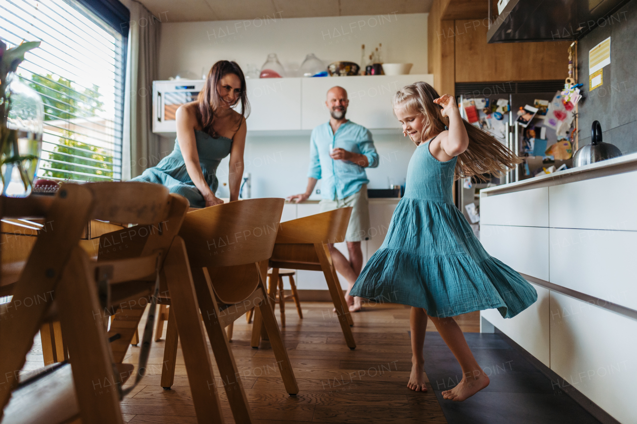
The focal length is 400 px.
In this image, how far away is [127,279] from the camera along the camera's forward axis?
2.31ft

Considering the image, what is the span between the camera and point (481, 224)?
2.23 meters

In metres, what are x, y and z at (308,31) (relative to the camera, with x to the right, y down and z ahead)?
(-0.09, -1.70, 3.78)

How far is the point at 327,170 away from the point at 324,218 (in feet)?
3.96

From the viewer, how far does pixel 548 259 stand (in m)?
1.49

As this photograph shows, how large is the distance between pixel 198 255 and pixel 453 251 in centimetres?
83

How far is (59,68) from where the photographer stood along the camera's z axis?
2.72 meters

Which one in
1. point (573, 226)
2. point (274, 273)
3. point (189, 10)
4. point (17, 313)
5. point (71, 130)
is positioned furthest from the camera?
point (189, 10)

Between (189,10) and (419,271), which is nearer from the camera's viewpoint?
(419,271)

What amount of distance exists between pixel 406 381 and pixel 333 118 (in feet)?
6.87

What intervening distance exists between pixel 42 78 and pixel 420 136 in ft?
8.02

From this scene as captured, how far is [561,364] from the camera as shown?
53.3 inches

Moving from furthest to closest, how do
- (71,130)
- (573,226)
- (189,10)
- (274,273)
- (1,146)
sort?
1. (189,10)
2. (71,130)
3. (274,273)
4. (573,226)
5. (1,146)

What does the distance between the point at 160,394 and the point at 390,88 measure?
281 centimetres

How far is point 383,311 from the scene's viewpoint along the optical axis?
109 inches

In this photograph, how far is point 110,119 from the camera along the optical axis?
3229 millimetres

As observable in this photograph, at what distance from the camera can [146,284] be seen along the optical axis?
0.94 metres

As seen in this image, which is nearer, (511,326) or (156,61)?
(511,326)

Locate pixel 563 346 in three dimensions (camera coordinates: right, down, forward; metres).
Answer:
(0.82, 0.45, 1.34)

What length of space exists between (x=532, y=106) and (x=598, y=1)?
1230 mm

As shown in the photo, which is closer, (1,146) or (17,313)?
(17,313)

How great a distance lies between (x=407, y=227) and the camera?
1.45 meters

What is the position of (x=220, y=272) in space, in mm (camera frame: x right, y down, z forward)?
(-363, 225, 1479)
